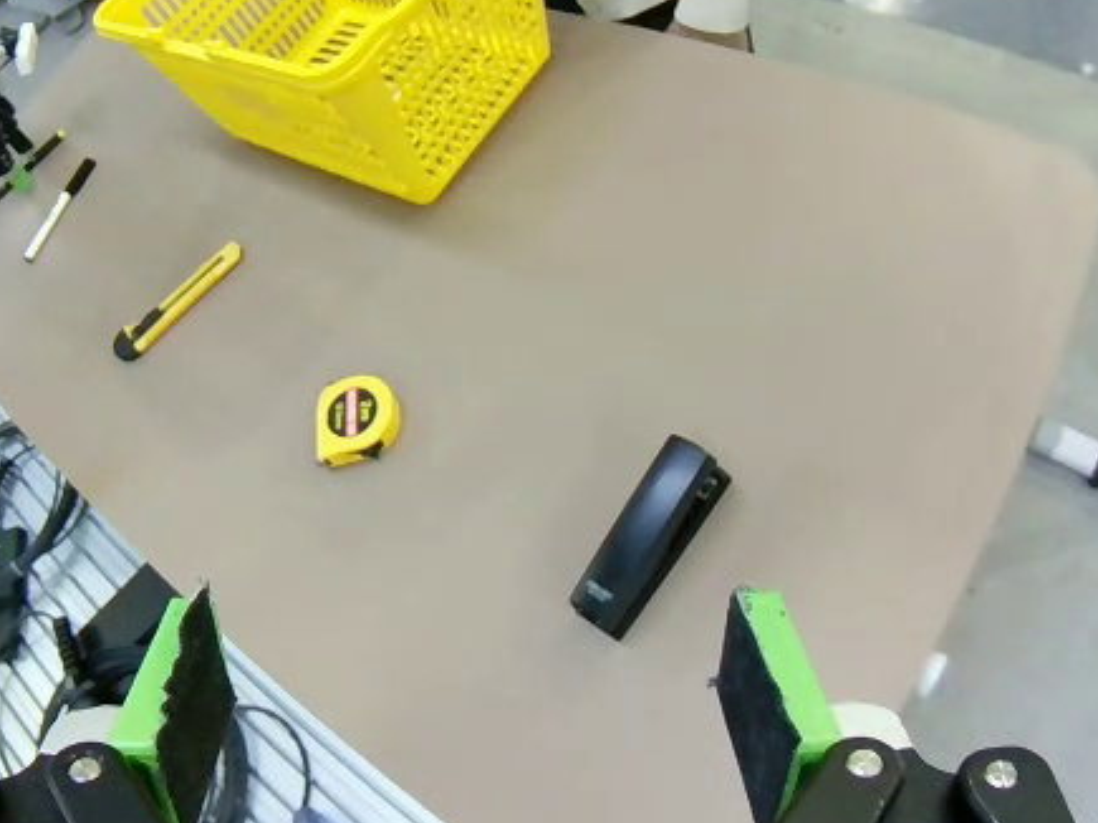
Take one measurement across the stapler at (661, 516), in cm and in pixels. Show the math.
Physical size ≈ 11.5 cm
Endpoints: (590, 624), (705, 451)
Size in the image = √((705 - 590)² + (624 - 451)²) = 208 px
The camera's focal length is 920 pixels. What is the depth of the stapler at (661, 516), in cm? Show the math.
Distance from the camera = focal length × physical size / size in the image = 920 × 11.5 / 208 = 50.9 cm
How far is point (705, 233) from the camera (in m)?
0.628
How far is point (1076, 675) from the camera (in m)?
1.098
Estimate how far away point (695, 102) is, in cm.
69.5
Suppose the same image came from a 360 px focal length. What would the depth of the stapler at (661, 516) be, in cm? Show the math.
Distance from the camera = focal length × physical size / size in the image = 360 × 11.5 / 208 = 19.9 cm
